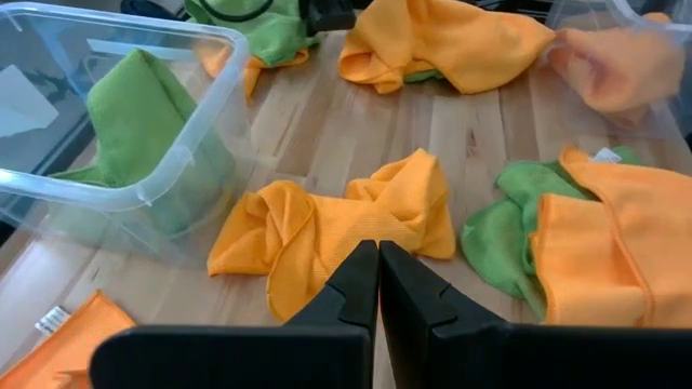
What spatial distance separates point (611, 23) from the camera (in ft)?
1.28

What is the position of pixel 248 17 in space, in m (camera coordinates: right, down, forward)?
(-0.150, -0.270, 0.520)

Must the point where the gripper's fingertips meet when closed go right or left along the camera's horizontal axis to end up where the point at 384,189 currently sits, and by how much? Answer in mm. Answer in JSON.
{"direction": "right", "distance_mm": 25}

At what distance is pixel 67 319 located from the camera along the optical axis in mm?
302

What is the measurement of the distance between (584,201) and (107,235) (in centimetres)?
43.5

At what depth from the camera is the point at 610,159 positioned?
14.66 inches

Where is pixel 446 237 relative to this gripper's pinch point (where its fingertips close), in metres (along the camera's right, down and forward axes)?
(0.084, 0.019, 0.229)

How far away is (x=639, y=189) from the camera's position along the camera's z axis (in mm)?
328

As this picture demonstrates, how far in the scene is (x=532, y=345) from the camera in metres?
0.04

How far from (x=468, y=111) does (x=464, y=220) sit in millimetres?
172

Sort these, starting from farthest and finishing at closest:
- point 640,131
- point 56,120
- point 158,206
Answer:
point 640,131
point 56,120
point 158,206

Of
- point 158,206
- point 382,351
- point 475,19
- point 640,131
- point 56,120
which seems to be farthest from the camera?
point 475,19

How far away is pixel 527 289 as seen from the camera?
0.31 m

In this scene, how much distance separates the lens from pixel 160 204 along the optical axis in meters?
0.26

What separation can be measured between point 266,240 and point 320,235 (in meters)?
0.05

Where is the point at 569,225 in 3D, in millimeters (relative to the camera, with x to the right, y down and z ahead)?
(197, 24, 309)

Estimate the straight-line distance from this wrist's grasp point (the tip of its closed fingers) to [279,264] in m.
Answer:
0.20

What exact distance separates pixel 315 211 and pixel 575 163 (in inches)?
11.17

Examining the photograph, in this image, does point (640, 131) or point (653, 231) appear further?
point (640, 131)

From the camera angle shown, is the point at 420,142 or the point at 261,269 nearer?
the point at 261,269

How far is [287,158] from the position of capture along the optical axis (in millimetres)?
416

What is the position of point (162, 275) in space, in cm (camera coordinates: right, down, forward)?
(-17.7, 7.3, 33.2)

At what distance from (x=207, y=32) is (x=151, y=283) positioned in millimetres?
234

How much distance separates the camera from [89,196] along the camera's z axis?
0.20 m

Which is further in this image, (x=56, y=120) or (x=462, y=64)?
(x=462, y=64)

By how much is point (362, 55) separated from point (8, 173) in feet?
1.34

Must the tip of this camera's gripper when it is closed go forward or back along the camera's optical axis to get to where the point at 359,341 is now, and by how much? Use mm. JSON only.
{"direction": "back", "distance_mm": 75}
